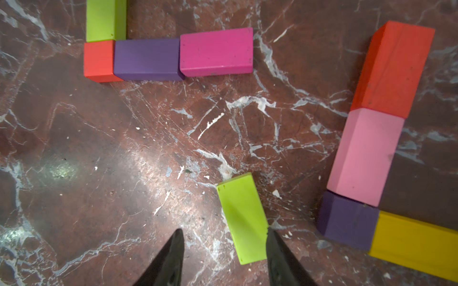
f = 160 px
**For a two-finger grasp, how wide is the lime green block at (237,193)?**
0.030m

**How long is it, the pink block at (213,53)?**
0.060m

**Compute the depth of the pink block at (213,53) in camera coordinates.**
0.130m

